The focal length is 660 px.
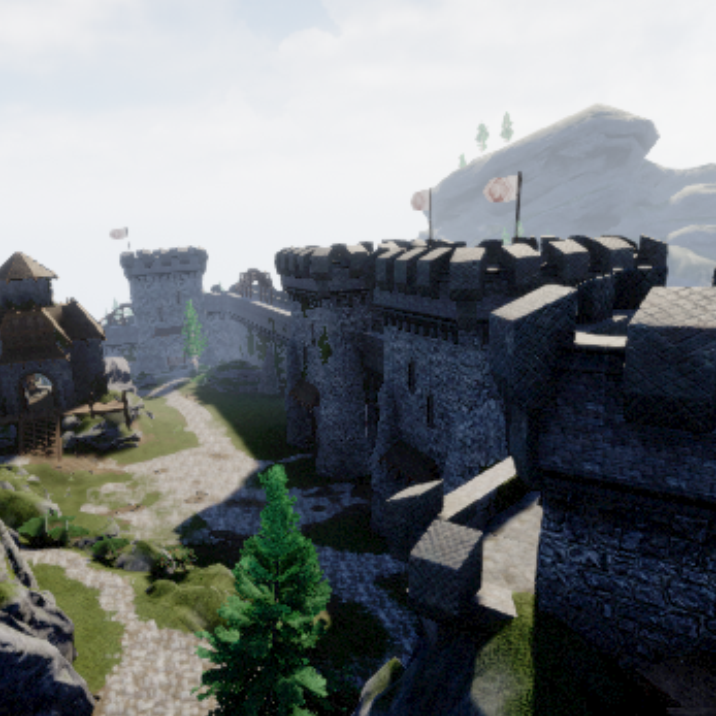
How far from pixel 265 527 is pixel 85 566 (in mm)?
17699

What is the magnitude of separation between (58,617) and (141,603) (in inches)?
218

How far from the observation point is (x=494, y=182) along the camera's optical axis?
4406cm

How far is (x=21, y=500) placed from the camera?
3819 centimetres

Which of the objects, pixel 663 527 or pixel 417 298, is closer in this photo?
pixel 663 527

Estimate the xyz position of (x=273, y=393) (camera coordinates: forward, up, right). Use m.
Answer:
(79.23, -4.57, -10.52)

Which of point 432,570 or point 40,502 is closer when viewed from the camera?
point 432,570

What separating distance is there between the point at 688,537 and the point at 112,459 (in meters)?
50.4

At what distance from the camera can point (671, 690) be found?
11783 millimetres

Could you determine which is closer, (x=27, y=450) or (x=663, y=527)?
(x=663, y=527)

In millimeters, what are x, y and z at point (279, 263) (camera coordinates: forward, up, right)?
(58083, 7944, -7079)

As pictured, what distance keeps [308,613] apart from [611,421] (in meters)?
12.1

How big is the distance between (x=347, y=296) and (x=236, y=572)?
31.7m

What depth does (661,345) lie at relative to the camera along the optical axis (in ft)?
38.4

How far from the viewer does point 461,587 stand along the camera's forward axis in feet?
50.6

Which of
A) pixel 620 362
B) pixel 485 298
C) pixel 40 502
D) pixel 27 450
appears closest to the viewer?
pixel 620 362

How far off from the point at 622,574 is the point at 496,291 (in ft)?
63.0

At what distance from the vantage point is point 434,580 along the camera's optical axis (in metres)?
15.7

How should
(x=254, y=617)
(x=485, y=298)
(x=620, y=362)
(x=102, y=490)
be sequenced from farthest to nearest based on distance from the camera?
(x=102, y=490) > (x=485, y=298) > (x=254, y=617) > (x=620, y=362)

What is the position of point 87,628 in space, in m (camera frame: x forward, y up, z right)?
(27.06, -12.01, -11.99)

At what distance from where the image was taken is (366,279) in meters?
40.1

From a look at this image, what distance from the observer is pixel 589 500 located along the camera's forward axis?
13.9m

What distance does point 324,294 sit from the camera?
4940 cm
